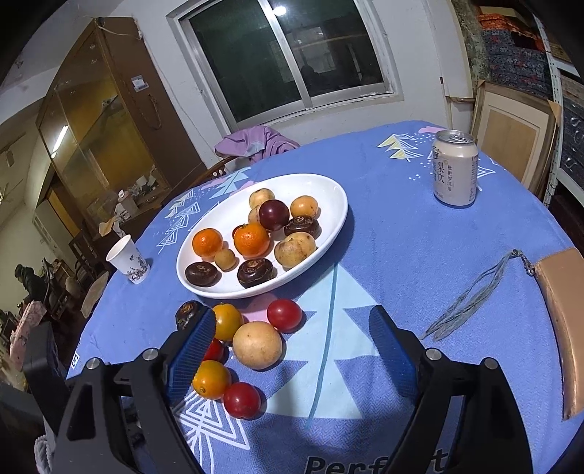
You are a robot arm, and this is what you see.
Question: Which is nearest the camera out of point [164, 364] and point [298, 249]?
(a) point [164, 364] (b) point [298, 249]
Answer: (a) point [164, 364]

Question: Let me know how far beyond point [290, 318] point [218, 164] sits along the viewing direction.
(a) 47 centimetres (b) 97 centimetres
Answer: (b) 97 centimetres

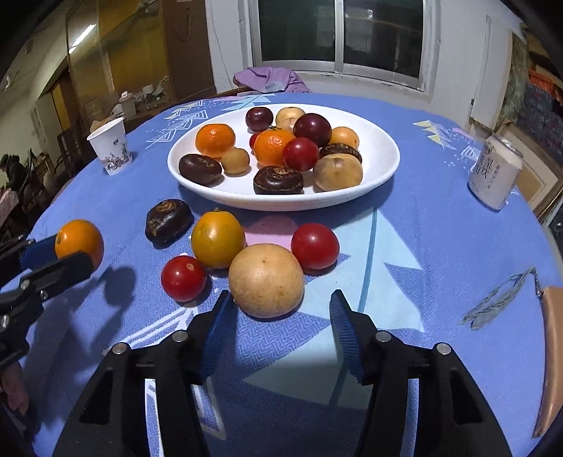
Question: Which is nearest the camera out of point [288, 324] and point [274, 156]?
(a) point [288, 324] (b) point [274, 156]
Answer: (a) point [288, 324]

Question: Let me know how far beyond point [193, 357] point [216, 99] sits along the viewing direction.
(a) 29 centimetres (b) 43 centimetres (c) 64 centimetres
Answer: (b) 43 centimetres

